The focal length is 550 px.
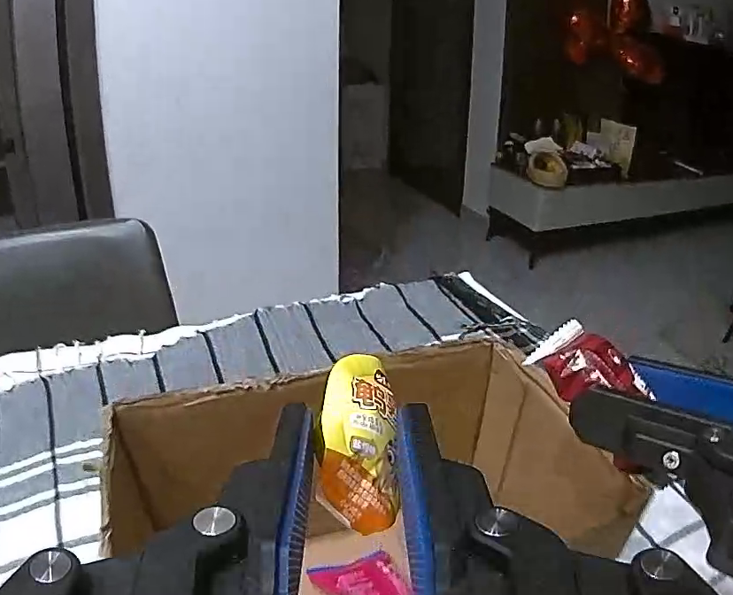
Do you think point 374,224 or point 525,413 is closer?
point 525,413

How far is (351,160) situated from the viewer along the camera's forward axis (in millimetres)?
3535

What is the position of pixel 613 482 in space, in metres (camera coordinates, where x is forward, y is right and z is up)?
(0.235, 0.120, -0.091)

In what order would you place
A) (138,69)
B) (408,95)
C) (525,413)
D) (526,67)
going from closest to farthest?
(525,413), (138,69), (526,67), (408,95)

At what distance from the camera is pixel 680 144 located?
8.996 feet

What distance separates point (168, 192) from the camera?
1279 millimetres

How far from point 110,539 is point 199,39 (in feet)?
3.97

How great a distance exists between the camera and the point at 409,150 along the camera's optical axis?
336.5cm

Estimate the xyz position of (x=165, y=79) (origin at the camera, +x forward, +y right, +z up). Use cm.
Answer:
(114.5, -47.2, 51.1)

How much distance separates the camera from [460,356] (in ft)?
1.06

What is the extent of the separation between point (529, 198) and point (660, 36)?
4.296ft

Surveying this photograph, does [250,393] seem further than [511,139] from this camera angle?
No

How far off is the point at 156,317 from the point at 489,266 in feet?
6.49

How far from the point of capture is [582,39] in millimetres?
2258

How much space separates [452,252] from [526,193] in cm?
45.1

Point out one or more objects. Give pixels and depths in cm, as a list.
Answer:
- red packet (592, 365): 16.3 cm
- open cardboard box (555, 468): 28.5 cm
- pink packet (360, 583): 30.5 cm

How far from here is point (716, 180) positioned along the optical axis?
2742mm

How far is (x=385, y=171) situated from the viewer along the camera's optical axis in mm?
3662
